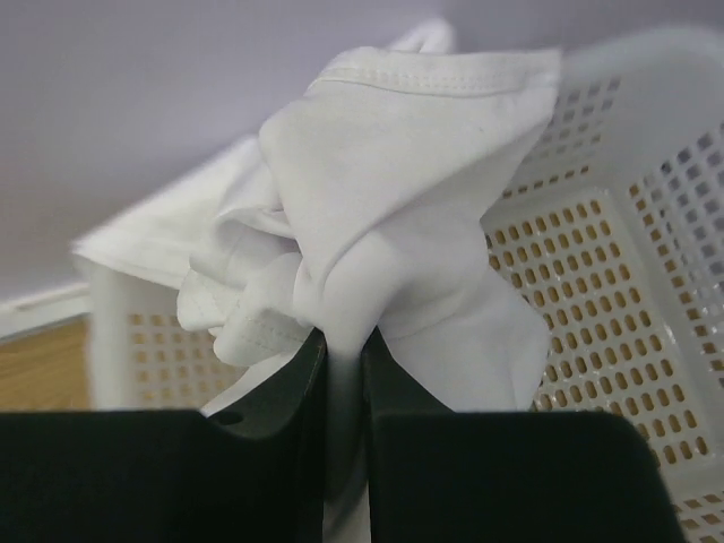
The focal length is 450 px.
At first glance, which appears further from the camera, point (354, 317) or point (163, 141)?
point (163, 141)

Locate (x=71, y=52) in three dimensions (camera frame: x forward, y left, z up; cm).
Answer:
(15.3, 10.3, 7.7)

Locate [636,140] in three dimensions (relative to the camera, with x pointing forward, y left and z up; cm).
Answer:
(25.7, -15.9, 7.8)

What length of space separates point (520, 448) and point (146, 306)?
0.813ft

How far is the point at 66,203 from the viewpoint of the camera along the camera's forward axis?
244 millimetres

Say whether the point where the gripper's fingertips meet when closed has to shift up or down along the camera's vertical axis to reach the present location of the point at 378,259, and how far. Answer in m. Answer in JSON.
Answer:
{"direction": "up", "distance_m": 0.024}

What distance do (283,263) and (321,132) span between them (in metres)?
0.042

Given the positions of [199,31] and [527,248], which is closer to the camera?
[199,31]

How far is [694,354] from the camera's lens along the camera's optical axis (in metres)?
0.265

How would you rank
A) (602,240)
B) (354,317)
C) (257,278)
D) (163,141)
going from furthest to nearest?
(602,240) > (163,141) > (257,278) > (354,317)

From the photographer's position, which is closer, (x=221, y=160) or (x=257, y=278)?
(x=257, y=278)

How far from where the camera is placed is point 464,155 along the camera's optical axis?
0.422ft

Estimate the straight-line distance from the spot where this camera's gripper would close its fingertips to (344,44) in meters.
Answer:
0.119

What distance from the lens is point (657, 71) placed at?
0.211 meters

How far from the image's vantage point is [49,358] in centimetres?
34.3

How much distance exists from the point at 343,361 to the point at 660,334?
0.805 ft

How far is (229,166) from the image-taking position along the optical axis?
22.8 centimetres

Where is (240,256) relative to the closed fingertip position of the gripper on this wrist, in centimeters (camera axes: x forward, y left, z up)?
(0.1, 3.6, 2.6)

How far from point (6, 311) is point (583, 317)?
44.0cm

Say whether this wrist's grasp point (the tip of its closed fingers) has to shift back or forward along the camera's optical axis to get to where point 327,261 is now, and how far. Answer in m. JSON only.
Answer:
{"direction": "back", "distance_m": 0.023}

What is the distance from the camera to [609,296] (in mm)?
286

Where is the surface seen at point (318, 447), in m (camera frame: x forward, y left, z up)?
(0.102, 0.011, -0.040)

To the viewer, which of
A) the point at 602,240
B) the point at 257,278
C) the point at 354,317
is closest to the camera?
the point at 354,317

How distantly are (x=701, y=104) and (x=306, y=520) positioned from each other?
0.862 ft

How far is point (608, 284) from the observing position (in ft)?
0.944

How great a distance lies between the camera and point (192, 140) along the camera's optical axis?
0.219 metres

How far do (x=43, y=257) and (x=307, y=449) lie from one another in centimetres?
30.6
